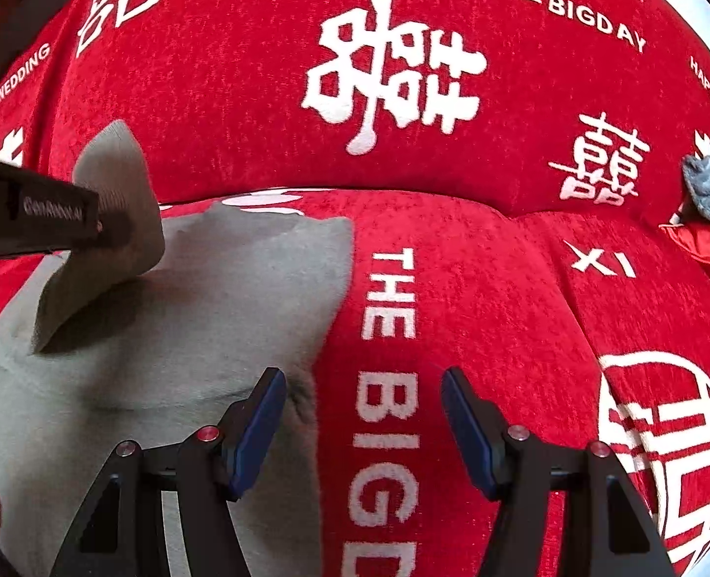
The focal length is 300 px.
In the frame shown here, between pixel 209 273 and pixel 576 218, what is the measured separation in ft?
1.528

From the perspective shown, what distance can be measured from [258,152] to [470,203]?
10.32 inches

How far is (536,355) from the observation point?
18.0 cm

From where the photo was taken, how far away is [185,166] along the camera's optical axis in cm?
31.0

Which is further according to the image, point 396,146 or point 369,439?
point 396,146

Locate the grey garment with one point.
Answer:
(173,354)

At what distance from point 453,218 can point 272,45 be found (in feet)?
0.904

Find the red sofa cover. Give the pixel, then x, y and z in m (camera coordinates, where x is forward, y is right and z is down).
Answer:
[468, 281], at (0.233, 0.092, -0.006)

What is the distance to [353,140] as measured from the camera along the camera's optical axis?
0.297 metres

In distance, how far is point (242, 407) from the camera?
0.291 ft

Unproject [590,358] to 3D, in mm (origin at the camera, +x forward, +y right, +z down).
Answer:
(187, 192, 56)

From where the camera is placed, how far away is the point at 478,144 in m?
0.298

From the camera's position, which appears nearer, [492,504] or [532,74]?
[492,504]

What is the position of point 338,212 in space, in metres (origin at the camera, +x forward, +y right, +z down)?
(0.312, -0.017, -0.080)

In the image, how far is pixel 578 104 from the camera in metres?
0.257

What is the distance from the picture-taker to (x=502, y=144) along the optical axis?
0.985ft

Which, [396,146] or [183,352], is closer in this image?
[183,352]

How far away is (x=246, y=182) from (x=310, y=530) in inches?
14.02

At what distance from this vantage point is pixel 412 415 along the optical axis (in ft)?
0.486
